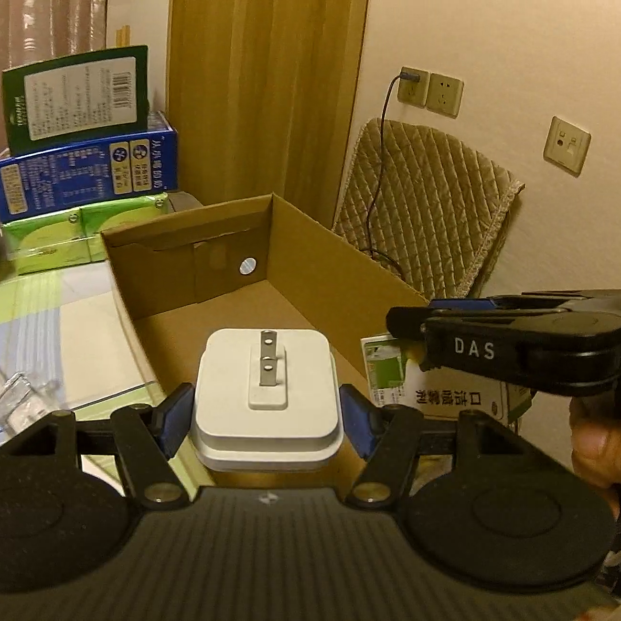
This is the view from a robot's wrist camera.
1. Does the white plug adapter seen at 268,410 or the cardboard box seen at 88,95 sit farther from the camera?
The cardboard box
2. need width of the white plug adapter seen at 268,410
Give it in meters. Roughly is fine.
0.06 m
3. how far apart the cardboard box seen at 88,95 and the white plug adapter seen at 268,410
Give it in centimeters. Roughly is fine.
45 cm
